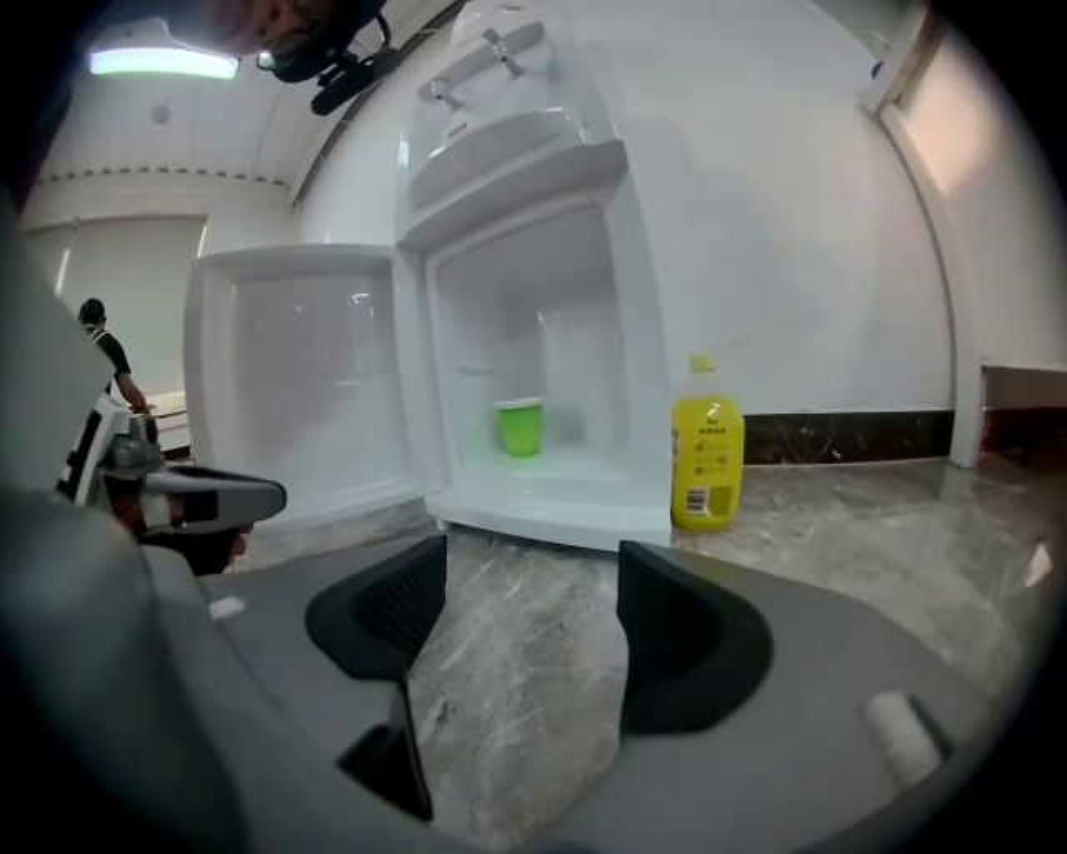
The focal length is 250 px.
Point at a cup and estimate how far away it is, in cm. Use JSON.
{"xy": [520, 427], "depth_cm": 35.5}
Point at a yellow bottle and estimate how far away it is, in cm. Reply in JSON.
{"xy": [707, 452], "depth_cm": 23.5}
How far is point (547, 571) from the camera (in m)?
0.230
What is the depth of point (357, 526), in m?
0.291
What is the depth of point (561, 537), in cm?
23.7
